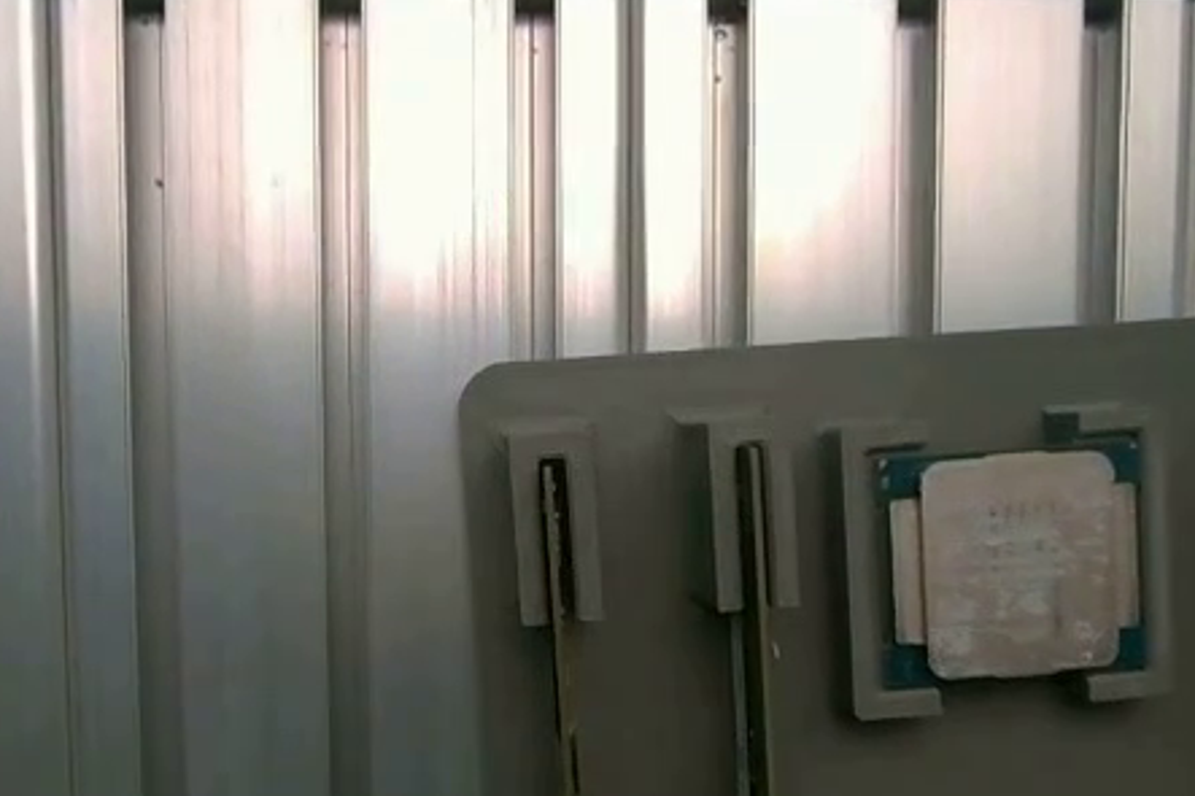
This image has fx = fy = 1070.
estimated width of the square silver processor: 5 cm.
